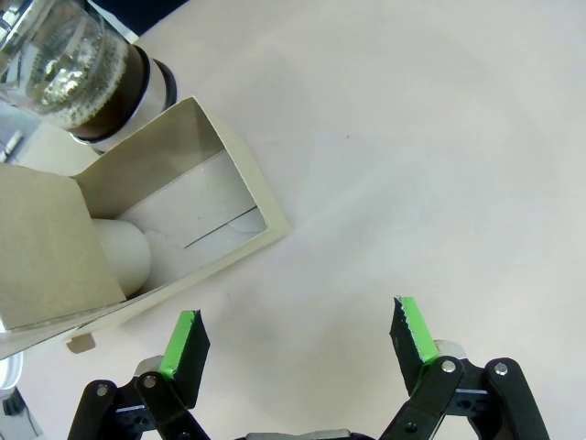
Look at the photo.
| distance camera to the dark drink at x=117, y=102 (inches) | 8.1 |
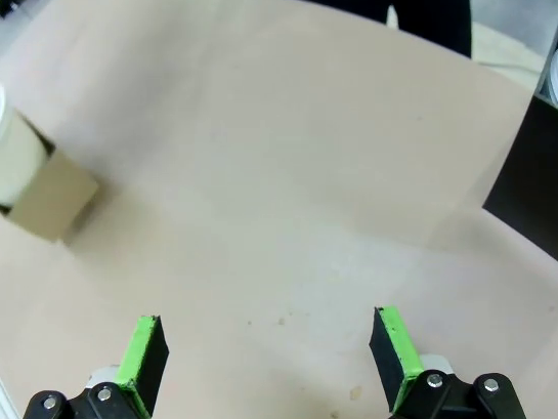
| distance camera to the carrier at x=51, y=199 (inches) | 12.7 |
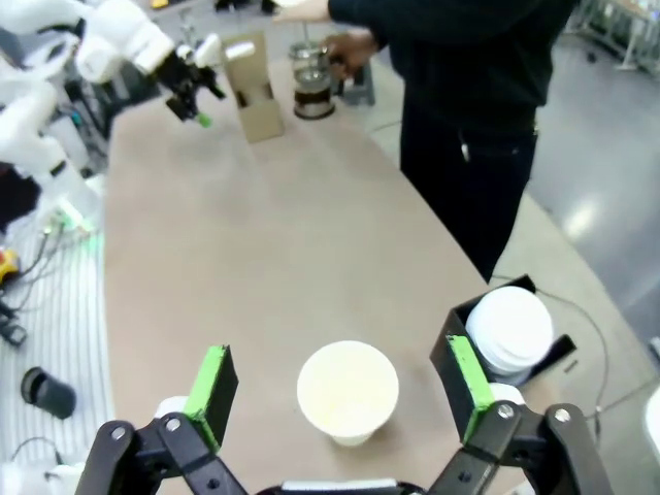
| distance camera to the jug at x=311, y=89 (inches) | 30.8 |
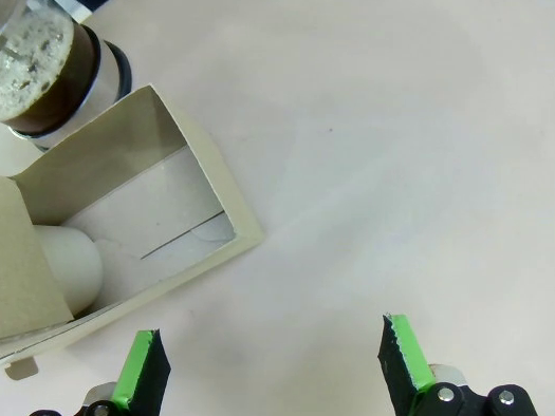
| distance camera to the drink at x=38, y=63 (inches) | 6.9 |
